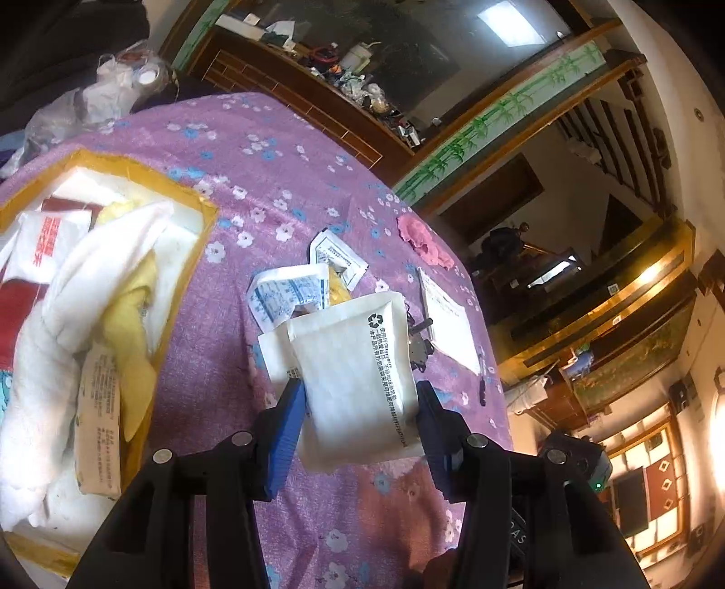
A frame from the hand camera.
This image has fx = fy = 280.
### Camera distance of pixel [178, 504]? Tell me briefly.
I'd estimate 48mm.

### Camera distance of pixel [590, 272]? Tell me briefly.
I'd estimate 1765mm.

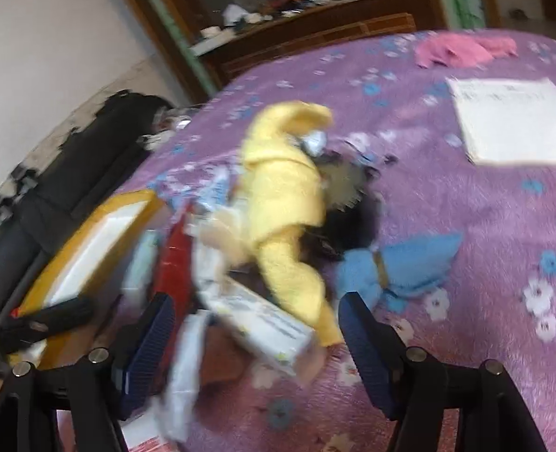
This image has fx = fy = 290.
### Camera distance of pixel [182, 75]? Tell me briefly.
I'd estimate 1561mm.

### Camera distance of pixel [234, 21]? Tell me briefly.
I'd estimate 1155mm.

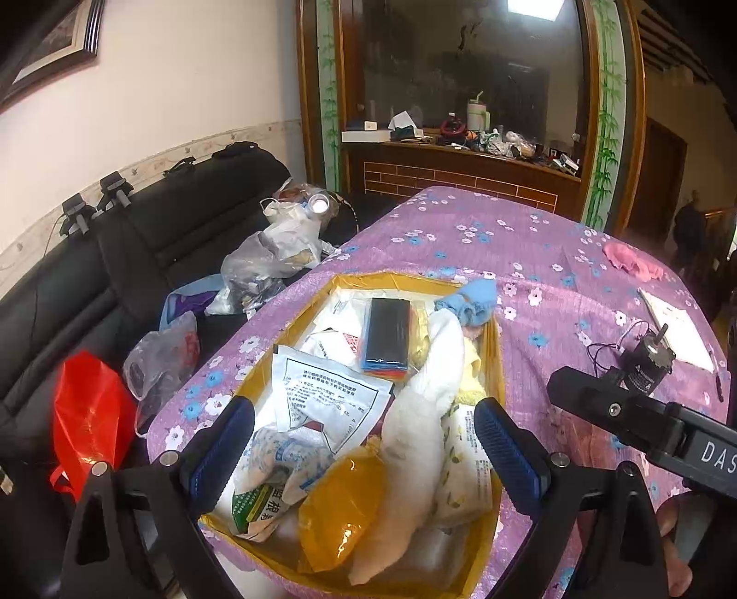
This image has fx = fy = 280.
### Camera distance of pixel [396, 396]? Tell me briefly.
I'd estimate 174mm.

### Camera distance of pixel [372, 461]? Tell me briefly.
I'd estimate 130mm.

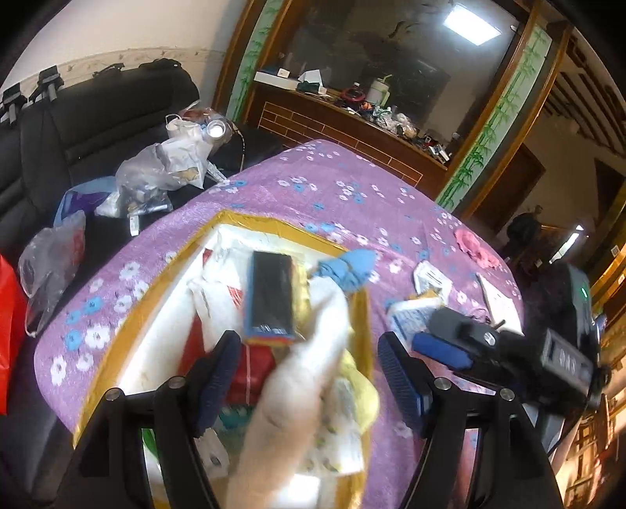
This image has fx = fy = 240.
### Camera distance of pixel [479, 191]? Tell me briefly.
I'd estimate 1125mm.

### Camera distance of pixel [477, 301]? Tell me briefly.
I'd estimate 432mm.

